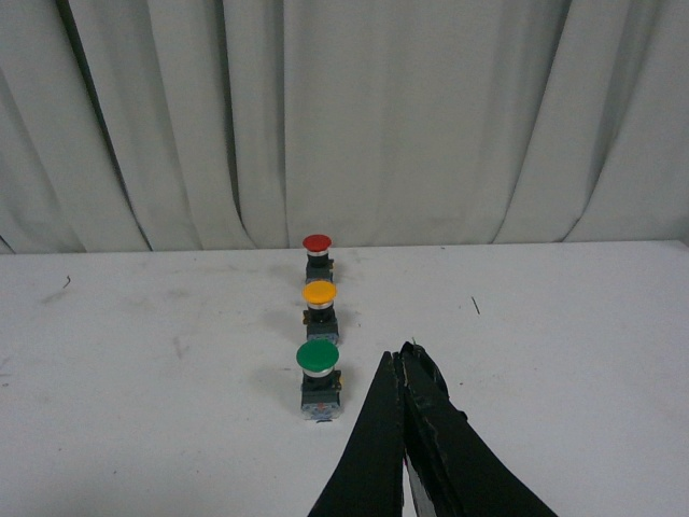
> How wide should I open the fingers to get around the green button at (317, 355)? Use centimetres. Leave out the unit.
3.8
> Please tell me whether the green button at (317, 355) or the red button at (317, 242) is farther from the camera.
red button
> How much distance lies between the green button at (317, 355) and the red button at (317, 242), point to point? Use centimetres. Leave out the unit.
21.4
